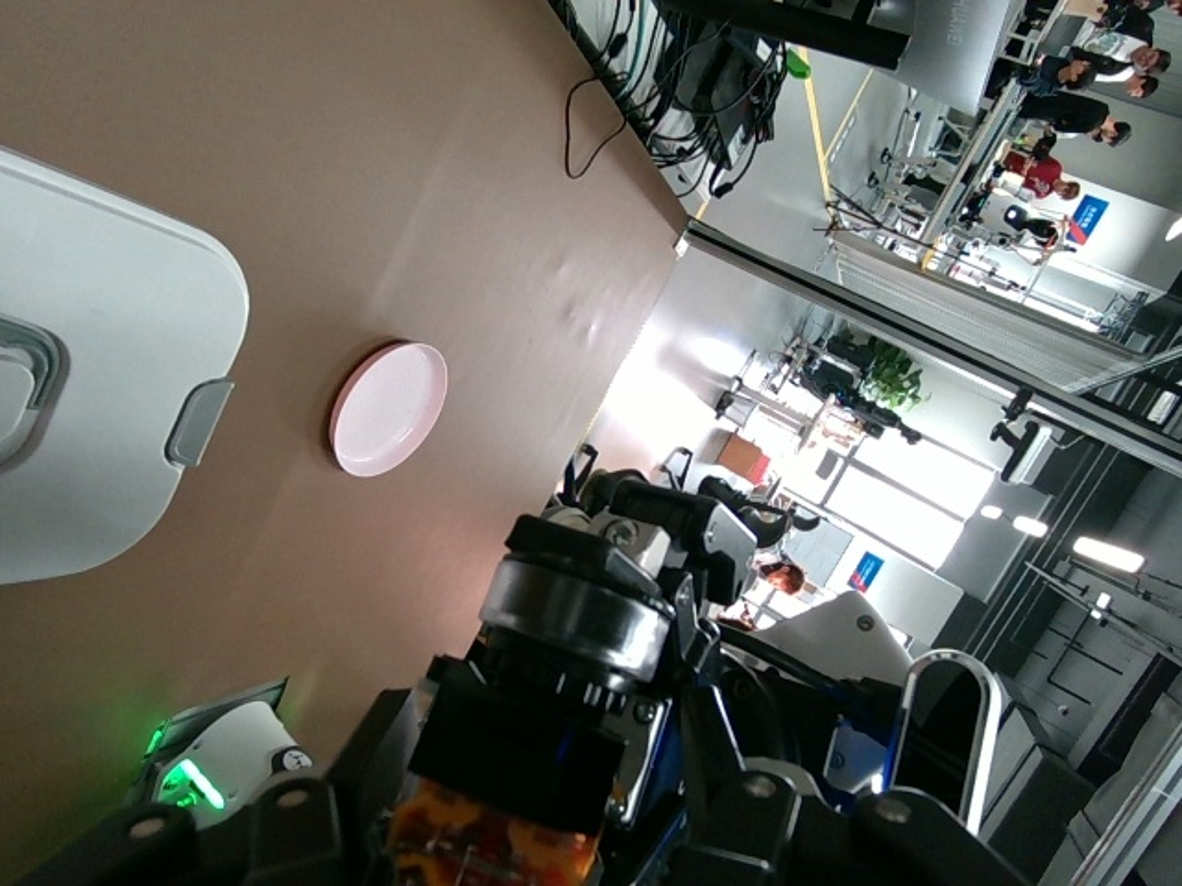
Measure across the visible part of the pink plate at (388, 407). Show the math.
Actual span ≈ 18.3 cm
Edge pixels: (345, 470), (428, 346)
Span in the image = √((428 − 345)² + (470 − 346)²) = 149 px
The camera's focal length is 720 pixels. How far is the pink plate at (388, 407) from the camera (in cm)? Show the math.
Depth = focal length × actual span / span in the image = 720 × 18.3 / 149 = 88.4 cm
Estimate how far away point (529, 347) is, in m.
1.142
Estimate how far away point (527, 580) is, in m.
0.134
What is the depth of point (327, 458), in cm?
85.2
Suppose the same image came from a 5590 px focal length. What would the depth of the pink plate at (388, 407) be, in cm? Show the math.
Depth = focal length × actual span / span in the image = 5590 × 18.3 / 149 = 686.6 cm
